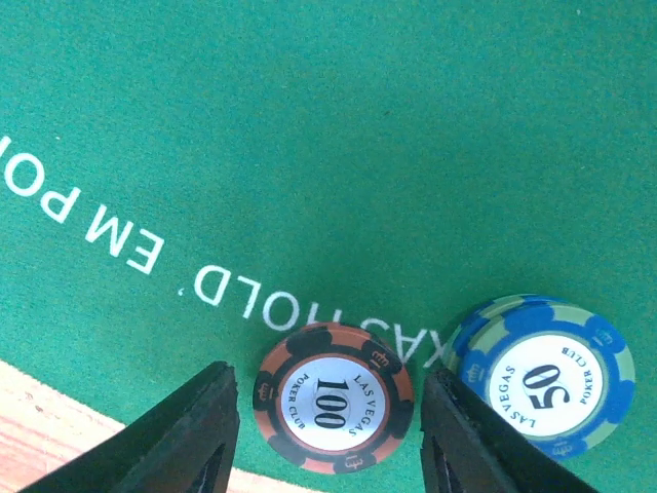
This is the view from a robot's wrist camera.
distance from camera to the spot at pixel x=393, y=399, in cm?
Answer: About 9.8 centimeters.
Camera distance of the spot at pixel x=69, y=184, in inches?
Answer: Roughly 3.9 inches from the viewpoint.
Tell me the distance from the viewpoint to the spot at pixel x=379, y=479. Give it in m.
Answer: It's roughly 0.111 meters from the lens.
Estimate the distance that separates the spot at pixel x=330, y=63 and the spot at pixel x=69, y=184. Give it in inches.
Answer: My estimate is 2.8 inches.
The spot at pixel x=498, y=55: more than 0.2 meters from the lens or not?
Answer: No.
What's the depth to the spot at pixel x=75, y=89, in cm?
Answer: Somewhere near 9.4 centimeters.
